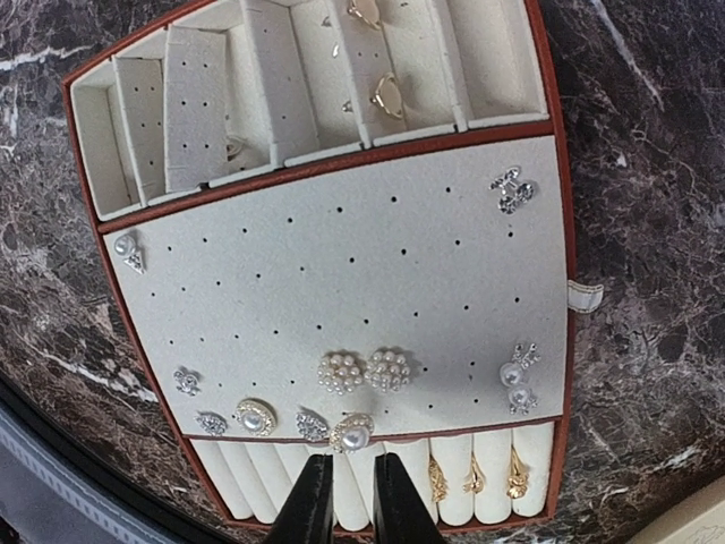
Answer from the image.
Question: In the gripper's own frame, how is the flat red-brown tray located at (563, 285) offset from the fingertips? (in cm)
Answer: 5.8 cm to the right, 4.3 cm up and 2.4 cm forward.

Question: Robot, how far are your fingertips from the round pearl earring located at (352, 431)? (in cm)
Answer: 1.7 cm.

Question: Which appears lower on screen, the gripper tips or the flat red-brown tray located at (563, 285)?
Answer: The gripper tips.

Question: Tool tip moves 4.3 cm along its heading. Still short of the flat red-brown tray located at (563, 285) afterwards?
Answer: No.

